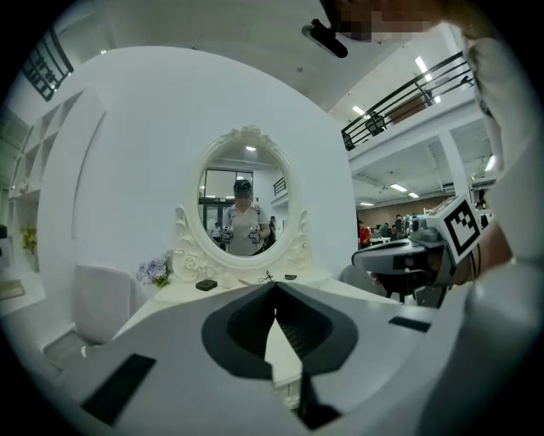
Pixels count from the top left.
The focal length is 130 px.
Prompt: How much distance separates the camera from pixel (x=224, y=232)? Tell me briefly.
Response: Somewhere near 550 mm.

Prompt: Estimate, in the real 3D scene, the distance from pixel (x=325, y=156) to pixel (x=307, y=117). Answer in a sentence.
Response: My estimate is 338 mm.

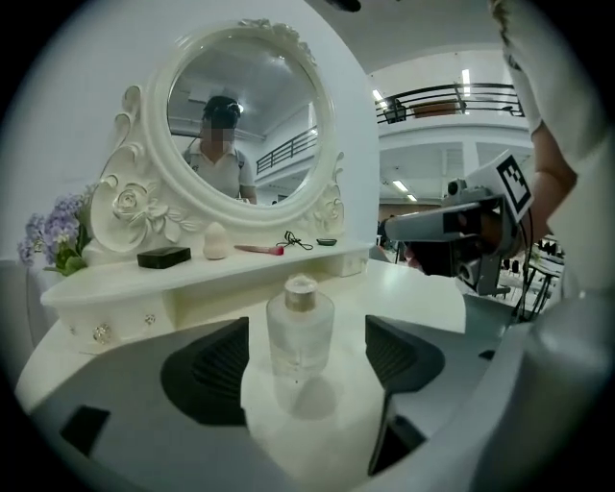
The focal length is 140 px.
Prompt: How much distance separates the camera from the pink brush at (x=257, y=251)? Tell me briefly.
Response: Somewhere near 266 mm.

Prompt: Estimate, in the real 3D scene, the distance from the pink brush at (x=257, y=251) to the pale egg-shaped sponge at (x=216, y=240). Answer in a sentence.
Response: My estimate is 80 mm.

